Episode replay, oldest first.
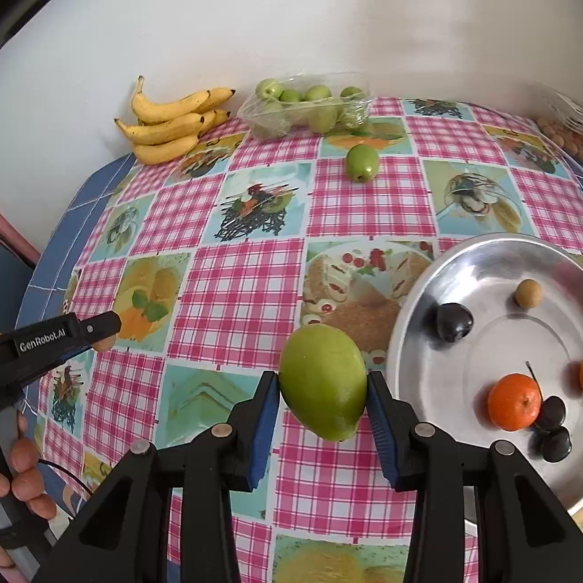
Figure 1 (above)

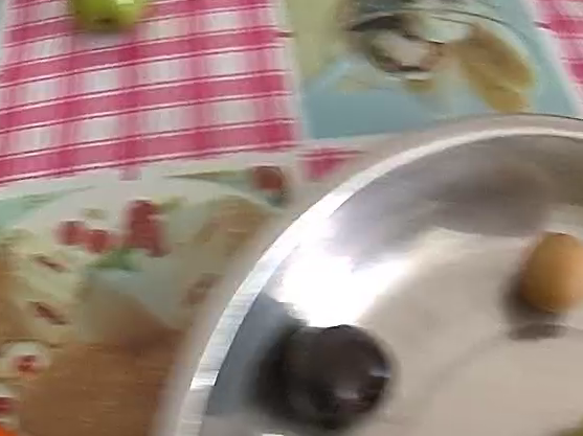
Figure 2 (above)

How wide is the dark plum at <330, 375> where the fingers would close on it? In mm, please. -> Approx. 33 millimeters
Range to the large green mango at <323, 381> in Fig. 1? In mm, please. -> Approx. 105 millimeters
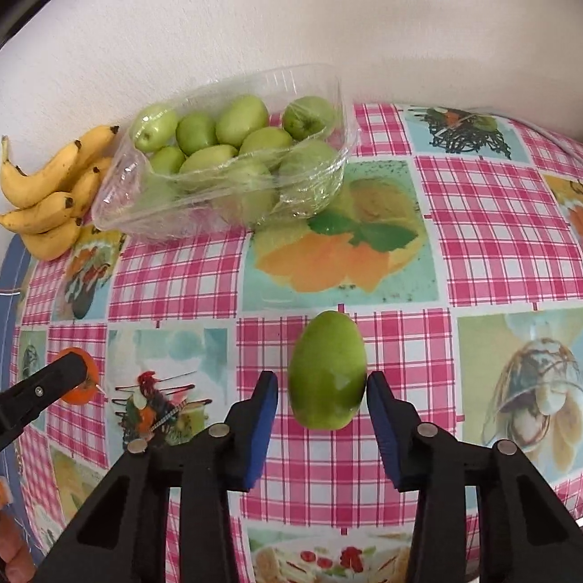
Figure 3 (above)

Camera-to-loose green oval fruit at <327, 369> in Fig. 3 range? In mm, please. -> Approx. 112 millimeters
